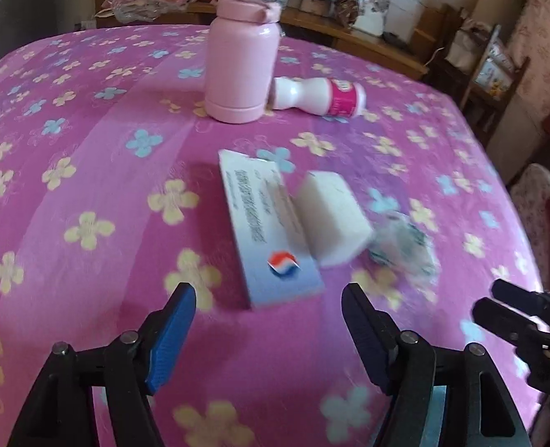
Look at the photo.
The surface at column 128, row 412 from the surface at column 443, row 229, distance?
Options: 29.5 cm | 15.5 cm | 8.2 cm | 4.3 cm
29.5 cm
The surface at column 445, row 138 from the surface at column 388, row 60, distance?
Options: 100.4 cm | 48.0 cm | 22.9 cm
100.4 cm
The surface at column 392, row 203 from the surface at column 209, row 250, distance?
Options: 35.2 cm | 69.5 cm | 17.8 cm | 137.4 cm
17.8 cm
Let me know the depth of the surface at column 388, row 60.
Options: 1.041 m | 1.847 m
1.041 m
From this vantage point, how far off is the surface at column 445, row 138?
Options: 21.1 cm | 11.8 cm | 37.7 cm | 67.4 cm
37.7 cm
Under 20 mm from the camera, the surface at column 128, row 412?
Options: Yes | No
No
